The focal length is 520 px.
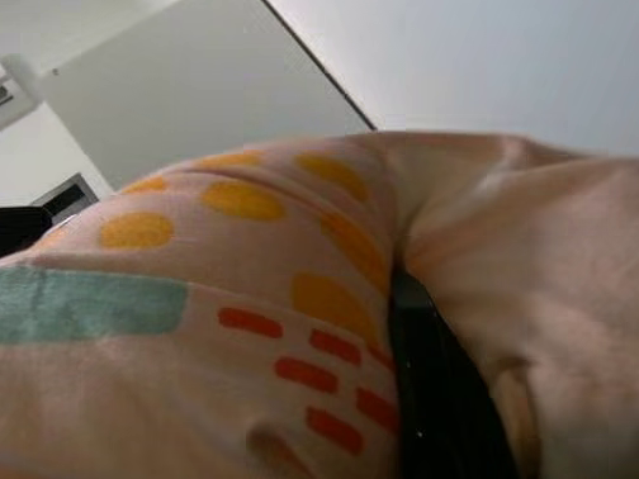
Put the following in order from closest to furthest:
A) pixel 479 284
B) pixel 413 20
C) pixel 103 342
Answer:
pixel 103 342 → pixel 479 284 → pixel 413 20

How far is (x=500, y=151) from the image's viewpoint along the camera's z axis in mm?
128

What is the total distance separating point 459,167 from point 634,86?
43.6 centimetres

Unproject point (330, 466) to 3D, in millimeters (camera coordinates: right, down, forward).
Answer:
(1, 27, 63)

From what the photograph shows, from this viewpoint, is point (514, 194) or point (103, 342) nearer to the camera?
point (103, 342)

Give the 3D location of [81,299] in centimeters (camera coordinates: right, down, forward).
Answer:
(-3.1, 0.8, 6.7)

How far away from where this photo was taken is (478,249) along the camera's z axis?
0.340 ft

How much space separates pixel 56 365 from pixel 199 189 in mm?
36

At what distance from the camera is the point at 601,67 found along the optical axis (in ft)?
1.550

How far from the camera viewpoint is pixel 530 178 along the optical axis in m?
0.113

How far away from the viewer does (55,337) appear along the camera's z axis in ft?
0.215

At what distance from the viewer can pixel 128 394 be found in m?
0.063

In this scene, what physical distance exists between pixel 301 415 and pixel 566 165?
0.279ft

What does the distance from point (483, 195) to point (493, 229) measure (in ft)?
0.037

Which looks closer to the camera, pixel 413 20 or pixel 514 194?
pixel 514 194

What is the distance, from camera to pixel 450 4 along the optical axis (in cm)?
59.8

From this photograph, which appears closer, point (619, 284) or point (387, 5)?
point (619, 284)

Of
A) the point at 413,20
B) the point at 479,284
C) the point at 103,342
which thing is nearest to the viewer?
the point at 103,342

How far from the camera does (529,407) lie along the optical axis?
0.072m

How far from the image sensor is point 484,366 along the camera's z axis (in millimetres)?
80

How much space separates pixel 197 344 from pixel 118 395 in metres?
0.011

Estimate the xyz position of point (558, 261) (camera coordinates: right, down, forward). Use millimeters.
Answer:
(43, 4, 91)

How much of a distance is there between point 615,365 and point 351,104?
3.077 ft
